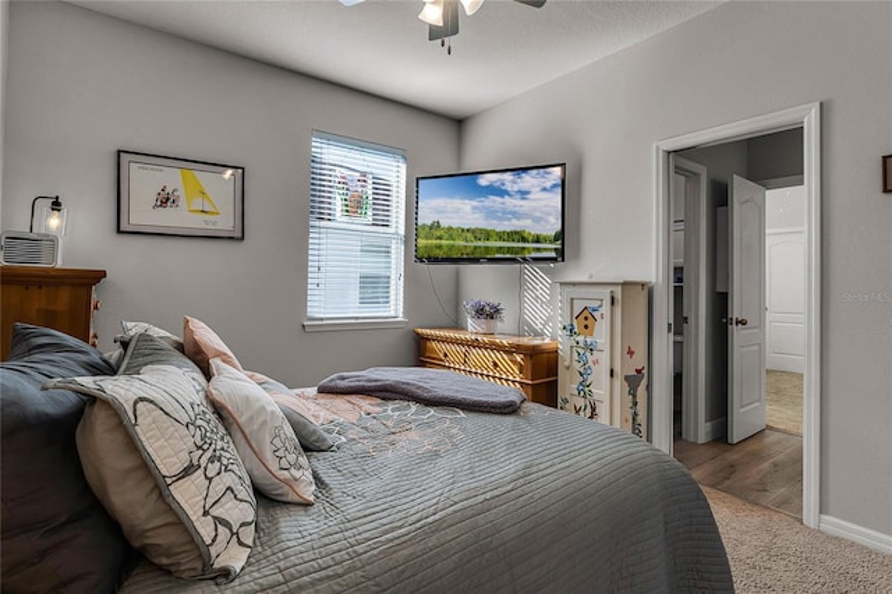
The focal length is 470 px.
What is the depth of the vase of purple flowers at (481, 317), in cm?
392.8
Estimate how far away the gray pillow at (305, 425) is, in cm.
143.9
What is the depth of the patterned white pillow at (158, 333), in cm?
173.8
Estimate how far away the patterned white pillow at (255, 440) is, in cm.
115.7
